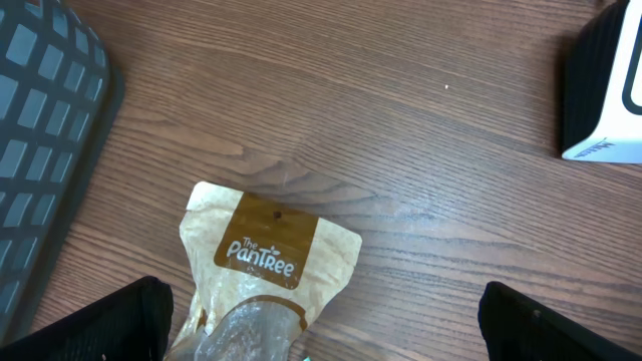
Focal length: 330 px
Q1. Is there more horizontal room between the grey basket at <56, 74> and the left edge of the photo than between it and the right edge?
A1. no

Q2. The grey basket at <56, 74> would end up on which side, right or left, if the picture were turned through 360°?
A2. left

